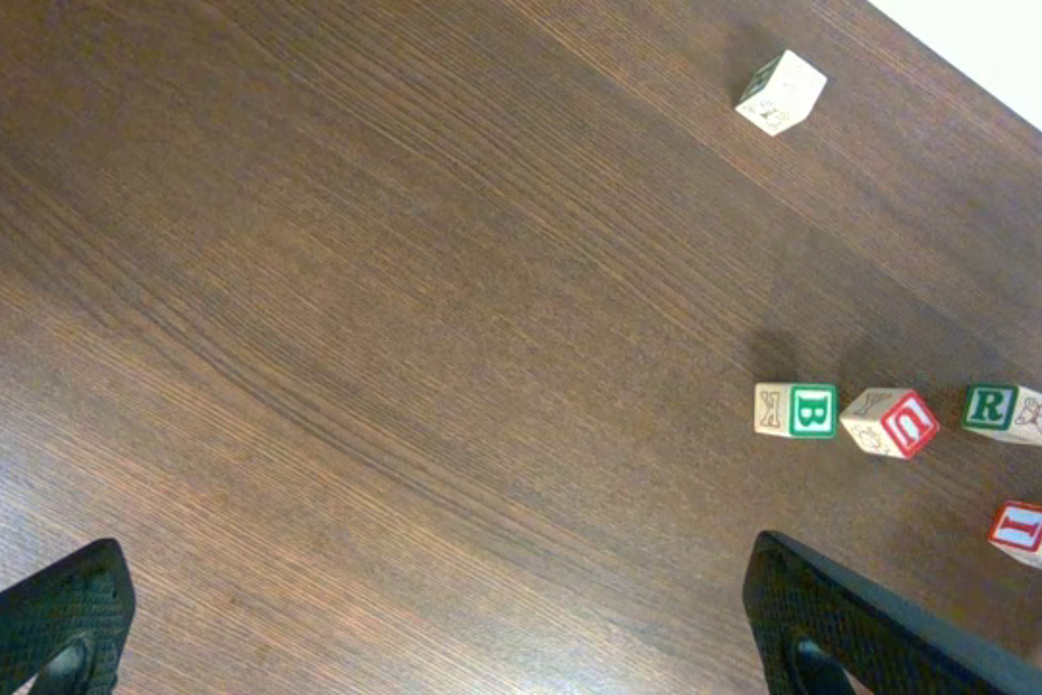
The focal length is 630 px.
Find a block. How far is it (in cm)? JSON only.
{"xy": [778, 99], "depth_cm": 35.8}
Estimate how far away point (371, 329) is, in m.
0.35
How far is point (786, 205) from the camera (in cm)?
38.7
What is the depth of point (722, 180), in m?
0.38
